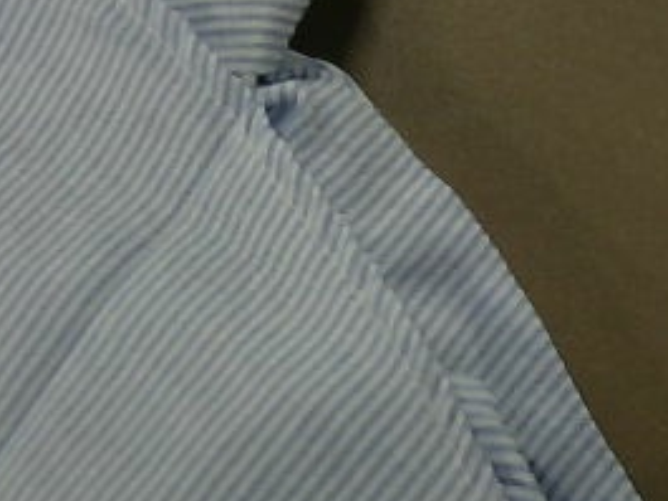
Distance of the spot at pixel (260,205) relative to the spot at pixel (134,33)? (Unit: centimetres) 4.1 cm.
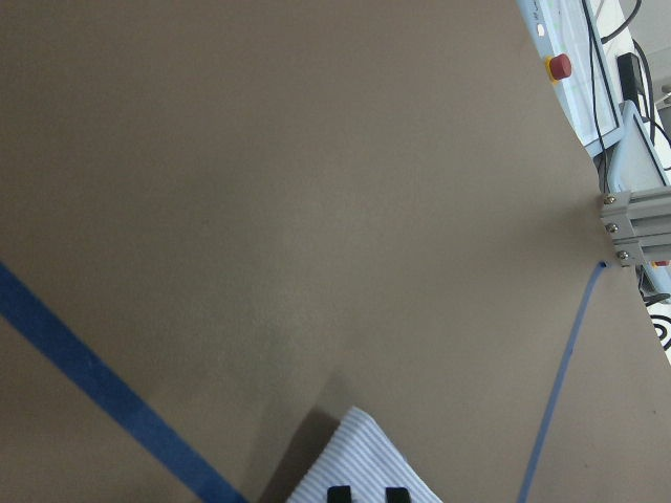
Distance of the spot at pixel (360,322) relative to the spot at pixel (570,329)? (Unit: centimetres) 23.5 cm.
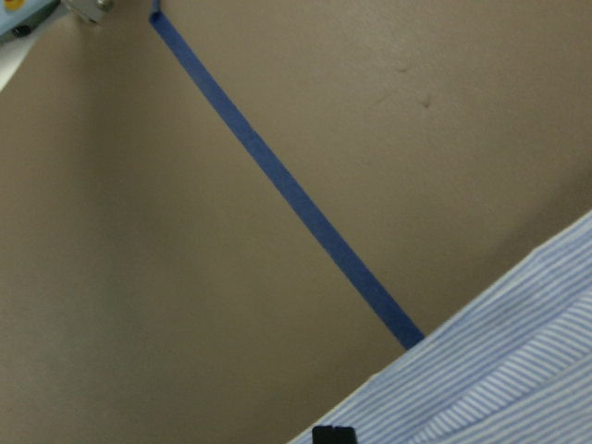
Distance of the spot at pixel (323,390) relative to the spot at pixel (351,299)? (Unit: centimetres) 4.2 cm.
